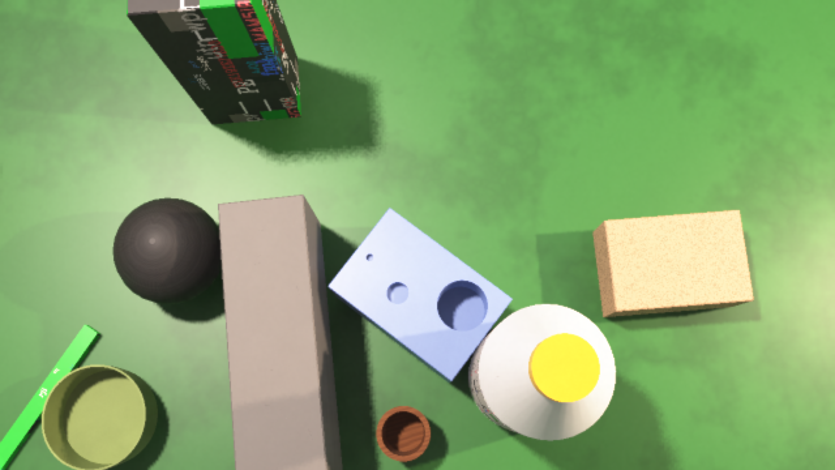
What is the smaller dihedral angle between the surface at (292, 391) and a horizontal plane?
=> about 0°
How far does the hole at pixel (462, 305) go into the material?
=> about 2.9 cm
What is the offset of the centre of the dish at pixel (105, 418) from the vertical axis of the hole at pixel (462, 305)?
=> about 23.4 cm
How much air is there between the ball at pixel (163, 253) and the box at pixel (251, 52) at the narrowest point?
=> about 6.2 cm
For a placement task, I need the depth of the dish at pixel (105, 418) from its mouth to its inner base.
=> about 2.5 cm
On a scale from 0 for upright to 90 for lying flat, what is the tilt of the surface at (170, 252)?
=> about 68°
